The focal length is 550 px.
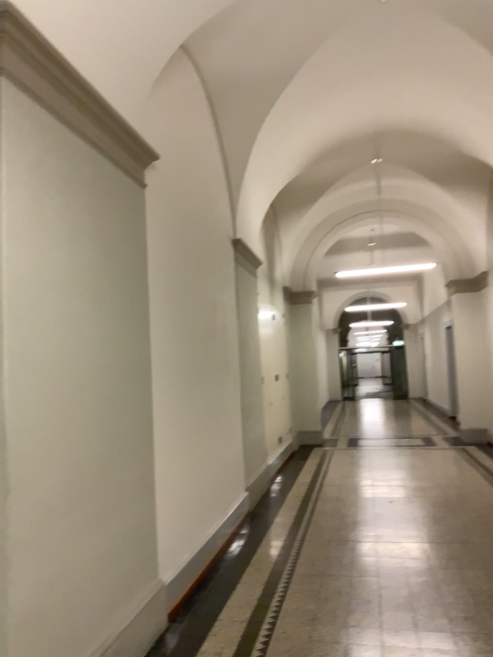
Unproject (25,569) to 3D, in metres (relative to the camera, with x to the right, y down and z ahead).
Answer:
(-0.86, 0.97, 2.14)

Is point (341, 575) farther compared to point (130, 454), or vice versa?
point (341, 575)

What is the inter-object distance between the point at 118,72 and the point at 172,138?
1147 millimetres

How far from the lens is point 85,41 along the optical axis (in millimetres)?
2889

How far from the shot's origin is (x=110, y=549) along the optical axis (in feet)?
9.34

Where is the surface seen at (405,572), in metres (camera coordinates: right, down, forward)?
(1.17, 1.83, 3.99)

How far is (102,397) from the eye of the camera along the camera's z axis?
2.82 metres

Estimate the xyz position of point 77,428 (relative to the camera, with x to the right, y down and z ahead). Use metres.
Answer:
(-0.78, 0.50, 2.55)

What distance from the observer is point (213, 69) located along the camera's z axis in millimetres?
4996

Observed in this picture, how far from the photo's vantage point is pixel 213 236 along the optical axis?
184 inches

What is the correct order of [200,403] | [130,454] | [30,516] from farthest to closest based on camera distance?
[200,403], [130,454], [30,516]

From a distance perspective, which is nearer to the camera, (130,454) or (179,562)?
(130,454)

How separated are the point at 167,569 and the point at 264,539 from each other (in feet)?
4.25

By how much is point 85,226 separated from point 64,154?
0.35 m

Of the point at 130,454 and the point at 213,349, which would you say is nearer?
the point at 130,454

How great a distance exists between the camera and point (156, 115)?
12.9 feet

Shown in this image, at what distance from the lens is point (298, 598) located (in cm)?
358

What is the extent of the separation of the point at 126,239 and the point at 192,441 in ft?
5.66

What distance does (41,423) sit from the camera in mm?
2281

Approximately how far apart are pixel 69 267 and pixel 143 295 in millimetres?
1005

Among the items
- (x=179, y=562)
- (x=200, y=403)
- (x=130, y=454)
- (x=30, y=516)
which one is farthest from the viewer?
(x=200, y=403)

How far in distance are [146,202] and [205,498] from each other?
233cm

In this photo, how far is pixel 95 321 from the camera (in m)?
2.78
